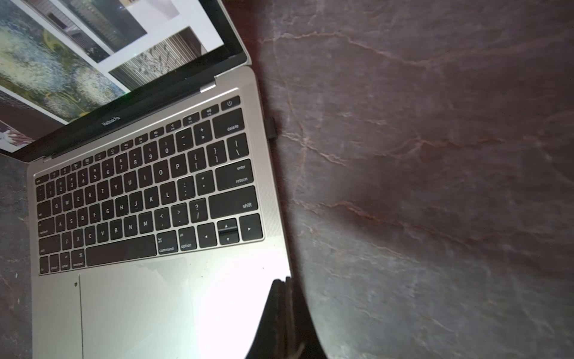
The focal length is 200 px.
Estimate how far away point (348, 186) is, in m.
0.135
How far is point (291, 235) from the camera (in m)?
0.145
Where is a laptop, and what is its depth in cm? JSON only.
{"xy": [173, 310], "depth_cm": 16.5}
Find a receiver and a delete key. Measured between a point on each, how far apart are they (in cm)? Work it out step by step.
Receiver: pixel (271, 127), depth: about 15.1 cm
Delete key: pixel (231, 124), depth: about 15.8 cm
Offset across the image: about 3.2 cm
Depth offset = 15.8 - 15.1 = 0.7 cm
Straight-line distance = sqrt(offset across the image^2 + depth offset^2) = sqrt(3.2^2 + 0.7^2) = 3.3 cm
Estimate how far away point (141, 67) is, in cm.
15.9
